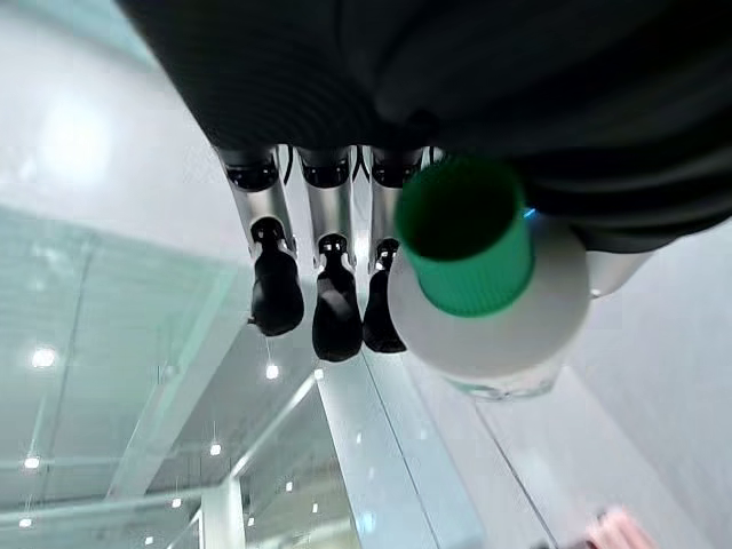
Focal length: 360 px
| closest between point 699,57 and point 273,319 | point 699,57 |
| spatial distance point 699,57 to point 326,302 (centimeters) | 11.7 |
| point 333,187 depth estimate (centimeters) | 12.9 |
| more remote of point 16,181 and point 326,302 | point 16,181 |
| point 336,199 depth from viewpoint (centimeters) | 13.5 |
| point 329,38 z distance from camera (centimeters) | 4.7 |
